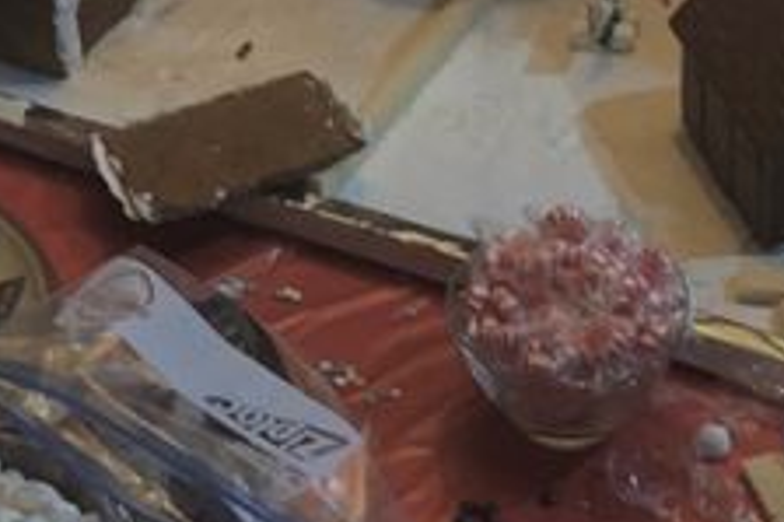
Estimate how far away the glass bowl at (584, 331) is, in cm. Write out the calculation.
Endpoints: (570, 211), (570, 453)
True size ≈ 13.2 cm
Size in pixels = 453 - 211 = 242 px
Focal length ≈ 2410 px
Depth = focal length * true size / size in pixels = 2410 * 13.2 / 242 = 131.5 cm
